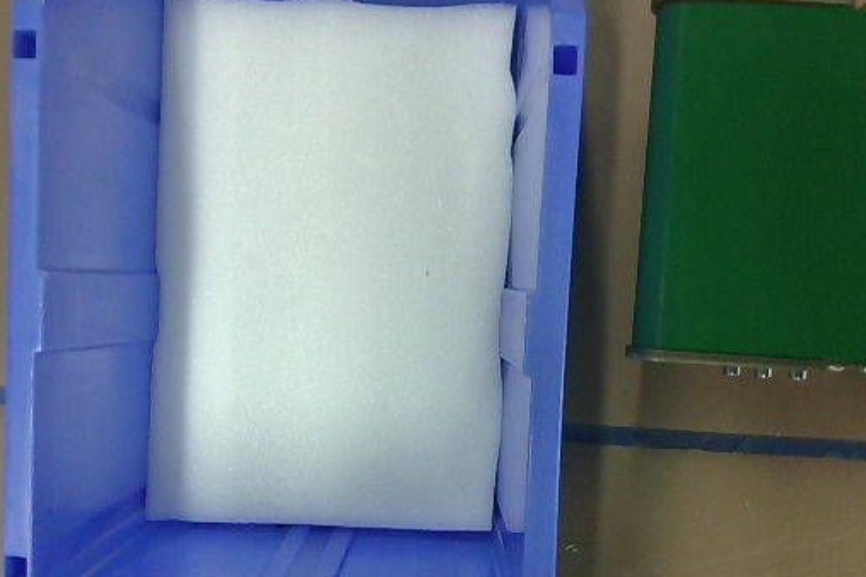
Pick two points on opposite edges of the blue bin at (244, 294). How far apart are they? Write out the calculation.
Physical span ≈ 19.4 cm
Opposite edges: (11, 290), (566, 300)
Apparent span = sqrt((566 - 11)^2 + (300 - 290)^2) = 555 px
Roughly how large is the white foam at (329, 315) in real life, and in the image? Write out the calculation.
Physical span ≈ 24.6 cm
Opposite edges: (322, 523), (342, 1)
Apparent span = sqrt((342 - 322)^2 + (523 - 1)^2) = 522 px
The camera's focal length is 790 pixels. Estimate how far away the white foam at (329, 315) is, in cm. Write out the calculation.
Depth = focal length * physical span / apparent span = 790 * 24.6 / 522 = 37.2 cm
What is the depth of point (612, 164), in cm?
39.9
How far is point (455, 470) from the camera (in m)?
0.374
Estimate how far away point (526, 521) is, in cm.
28.0
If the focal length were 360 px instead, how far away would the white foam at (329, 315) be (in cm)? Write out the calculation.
Depth = focal length * physical span / apparent span = 360 * 24.6 / 522 = 17.0 cm
